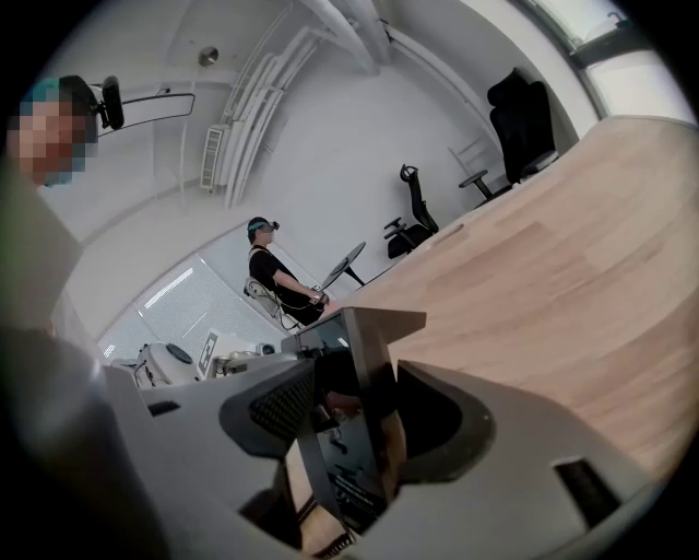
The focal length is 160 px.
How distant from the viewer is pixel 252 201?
7.779 ft

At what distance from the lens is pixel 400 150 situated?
142.6 centimetres

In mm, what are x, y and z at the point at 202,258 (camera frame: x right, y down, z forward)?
(-1939, -284, 1709)

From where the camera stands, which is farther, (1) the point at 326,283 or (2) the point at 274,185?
(2) the point at 274,185

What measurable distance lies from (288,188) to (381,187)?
129.0 centimetres

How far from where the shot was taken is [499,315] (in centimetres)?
15.6

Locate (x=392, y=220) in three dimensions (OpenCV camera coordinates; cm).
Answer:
(48.3, -71.7, 187.9)

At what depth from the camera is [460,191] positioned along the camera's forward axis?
1.431 m

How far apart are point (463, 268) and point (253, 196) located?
3043 mm

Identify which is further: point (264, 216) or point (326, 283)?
point (264, 216)

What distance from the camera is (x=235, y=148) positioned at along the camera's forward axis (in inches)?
56.98

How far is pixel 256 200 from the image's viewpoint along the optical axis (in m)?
2.336

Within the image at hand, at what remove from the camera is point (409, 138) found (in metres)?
1.323

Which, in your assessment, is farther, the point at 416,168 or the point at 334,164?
the point at 334,164

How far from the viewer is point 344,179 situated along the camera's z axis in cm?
179.4

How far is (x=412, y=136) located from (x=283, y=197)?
183.7cm

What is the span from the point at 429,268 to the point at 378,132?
1.837 metres
